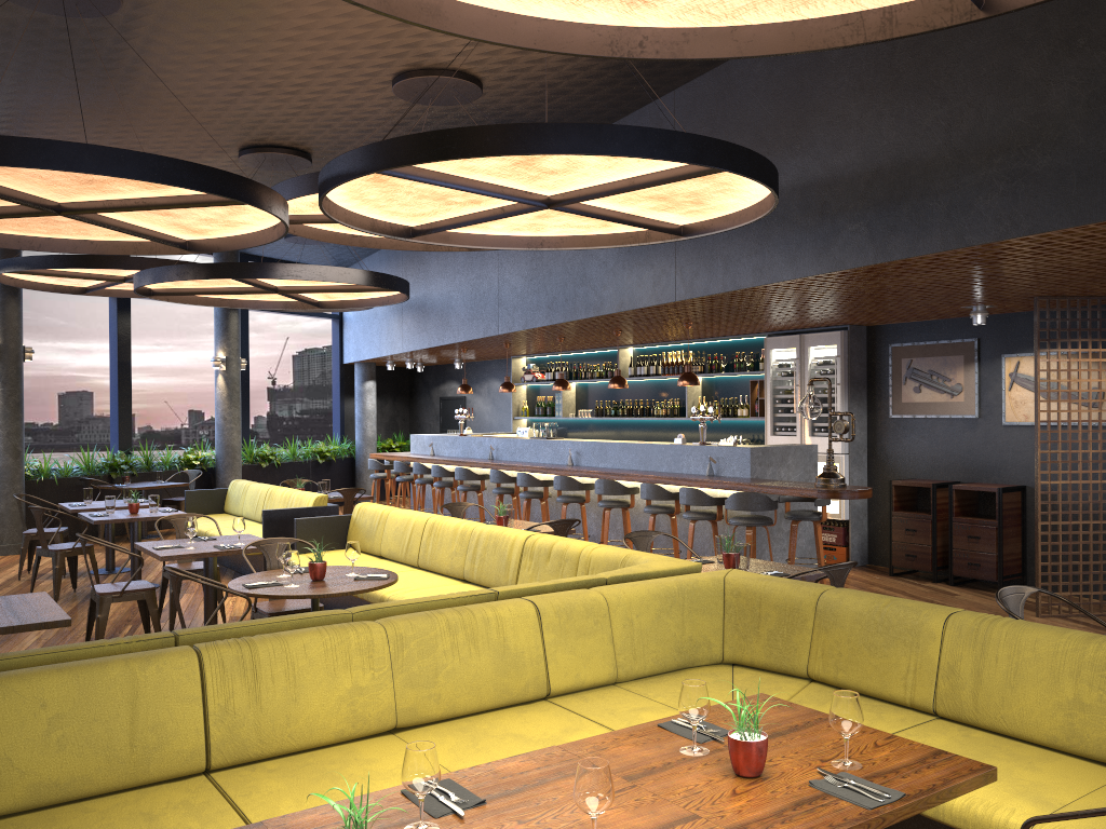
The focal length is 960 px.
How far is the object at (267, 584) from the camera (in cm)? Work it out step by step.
Opposite edges: (243, 586), (286, 582)
True size: about 25.1 cm
Size in the image = sqrt((286 - 243)^2 + (586 - 582)^2) = 43 px
Distance from the camera = focal length * true size / size in the image = 960 * 25.1 / 43 = 560.4 cm
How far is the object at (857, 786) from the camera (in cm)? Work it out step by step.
Opposite edges: (816, 769), (901, 798)
True size: about 23.9 cm
Size in the image = sqrt((901 - 816)^2 + (798 - 769)^2) = 90 px
Distance from the camera = focal length * true size / size in the image = 960 * 23.9 / 90 = 254.9 cm
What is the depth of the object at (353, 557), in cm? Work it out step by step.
Opposite edges: (352, 540), (352, 572)
True size: about 20.0 cm
Size in the image = 572 - 540 = 32 px
Distance from the camera = focal length * true size / size in the image = 960 * 20.0 / 32 = 600.0 cm
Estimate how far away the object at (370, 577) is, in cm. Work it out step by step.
Opposite edges: (347, 575), (387, 574)
True size: about 24.5 cm
Size in the image = sqrt((387 - 347)^2 + (575 - 574)^2) = 40 px
Distance from the camera = focal length * true size / size in the image = 960 * 24.5 / 40 = 588.0 cm
